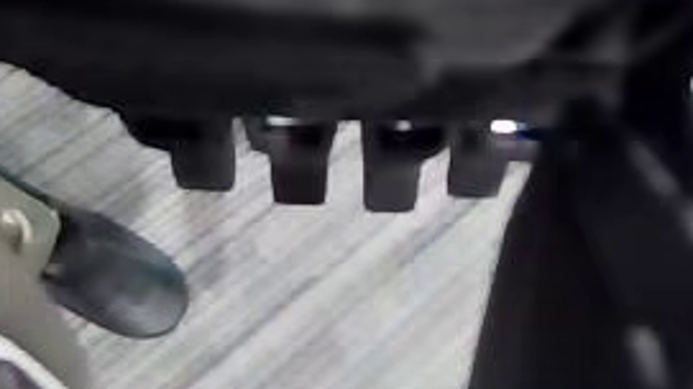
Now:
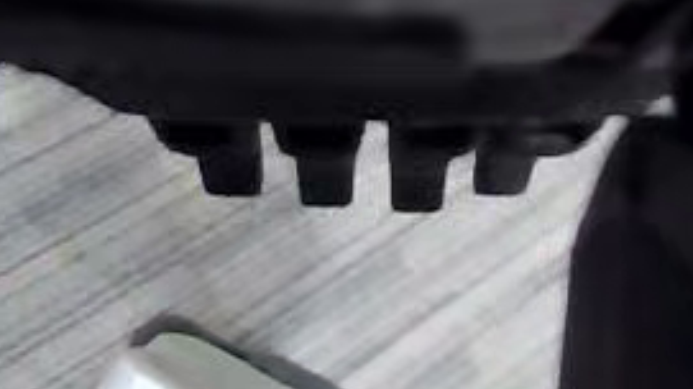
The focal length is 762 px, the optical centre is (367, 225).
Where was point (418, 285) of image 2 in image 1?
[281, 262]
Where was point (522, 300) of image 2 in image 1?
[393, 264]
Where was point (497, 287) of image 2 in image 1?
[365, 255]
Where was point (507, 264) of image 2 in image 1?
[374, 230]
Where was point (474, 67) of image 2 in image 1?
on the gripper
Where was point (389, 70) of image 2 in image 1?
on the gripper
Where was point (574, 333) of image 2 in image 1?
on the gripper
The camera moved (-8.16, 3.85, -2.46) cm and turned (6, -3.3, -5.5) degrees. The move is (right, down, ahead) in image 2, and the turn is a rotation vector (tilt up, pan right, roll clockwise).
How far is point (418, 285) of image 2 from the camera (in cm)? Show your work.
In image 1: (281, 262)
Lens distortion: small
Without the rotation = (281, 262) rotated by (-6, 3.3, 5.5) degrees = (318, 336)
Disparity in x = 318 - 418 = -100 px
Pixels from centre = 318 - 367 = -49 px
Depth = (focal length * move right - pixels from centre * move ahead) / disparity = (762 * (-8.16) - (-49) * (-2.46)) / (-100) = (-6217.92 - 120.54) / (-100) = -6338.46 / (-100) = 63.4 cm
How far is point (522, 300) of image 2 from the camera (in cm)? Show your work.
In image 1: (393, 264)
Lens distortion: small
Without the rotation = (393, 264) rotated by (-6, 3.3, 5.5) degrees = (430, 349)
Disparity in x = 430 - 522 = -92 px
Pixels from centre = 430 - 367 = 63 px
Depth = (focal length * move right - pixels from centre * move ahead) / disparity = (762 * (-8.16) - 63 * (-2.46)) / (-92) = (-6217.92 - (-154.98)) / (-92) = -6062.94 / (-92) = 65.9 cm
